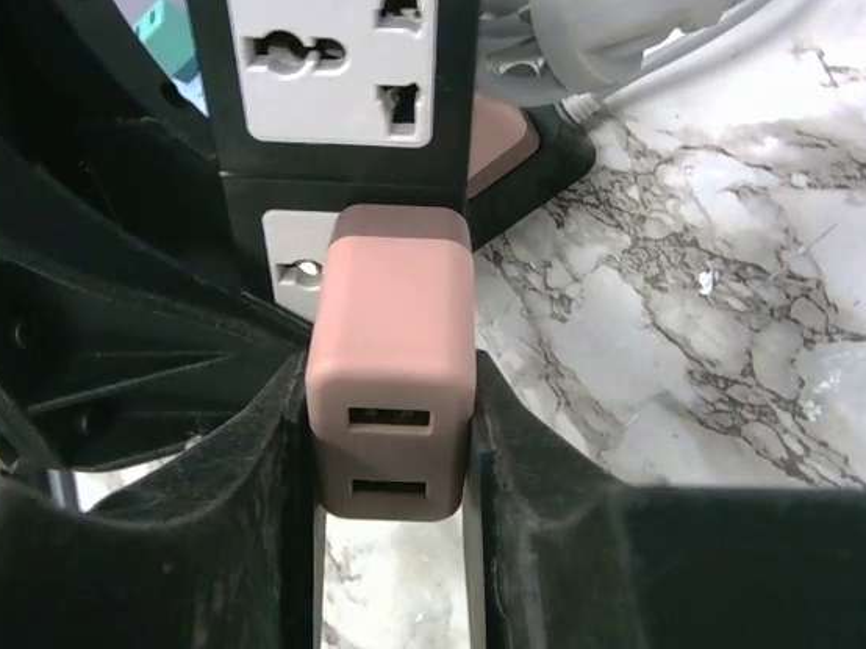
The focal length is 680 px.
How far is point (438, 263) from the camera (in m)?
0.12
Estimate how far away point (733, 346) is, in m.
0.23
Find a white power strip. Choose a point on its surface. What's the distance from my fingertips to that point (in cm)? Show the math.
Where the fingertips would meet: pixel (395, 364), depth: about 14.9 cm
White power strip: pixel (330, 8), depth: about 10.4 cm
Forward = object depth - fingertip depth = 10.4 - 14.9 = -4.5 cm
Right of the fingertips: about -0.8 cm
Down from the fingertips: about -6.0 cm
Distance = sqrt(forward^2 + right^2 + down^2) = sqrt((-4.5)^2 + (-0.8)^2 + (-6.0)^2) = 7.5 cm
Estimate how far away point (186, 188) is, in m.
0.17
